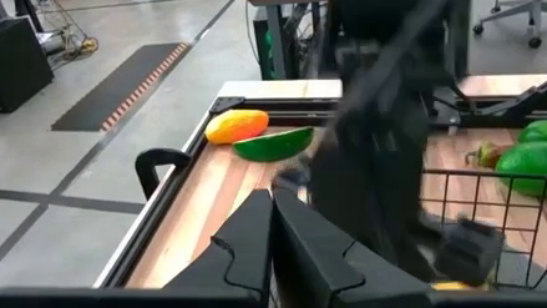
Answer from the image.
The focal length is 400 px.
Which object has the greater depth, the surface at (278, 6) or the surface at (100, 137)? Format: JSON
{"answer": "surface at (100, 137)"}
Checking: how far is the surface at (258, 76) from my camera right now (meters)? Roughly is fine. Format: JSON
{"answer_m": 2.9}
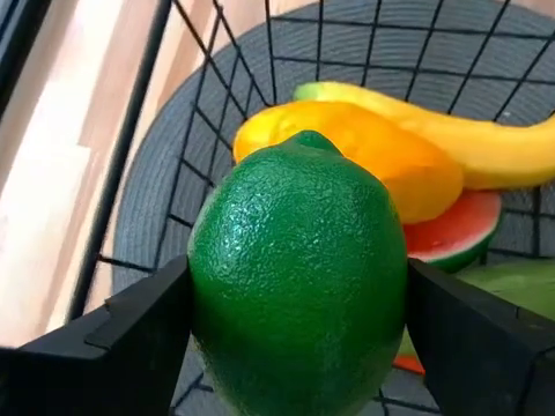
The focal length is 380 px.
Which object has the greater depth, the surface at (74, 192) or the surface at (487, 227)? Format: JSON
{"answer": "surface at (74, 192)"}
Checking: how far is the surface at (527, 163) from my camera right now (meters)? Roughly is fine. Format: JSON
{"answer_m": 0.2}
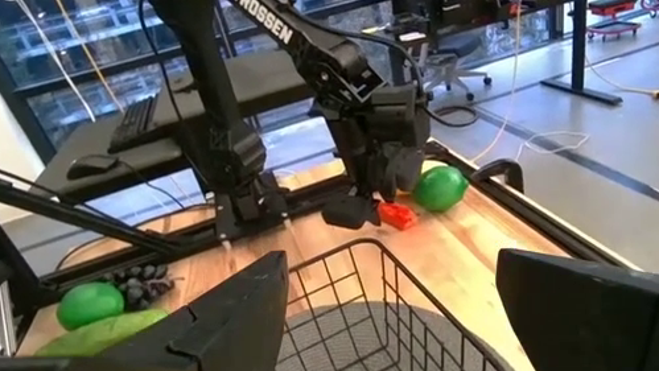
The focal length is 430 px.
Which object has the greater depth, the surface at (631, 34) or the surface at (256, 218)? Format: JSON
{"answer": "surface at (631, 34)"}
Checking: how far is the surface at (457, 103) from my camera right now (meters)? Roughly is fine. Format: JSON
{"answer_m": 3.4}
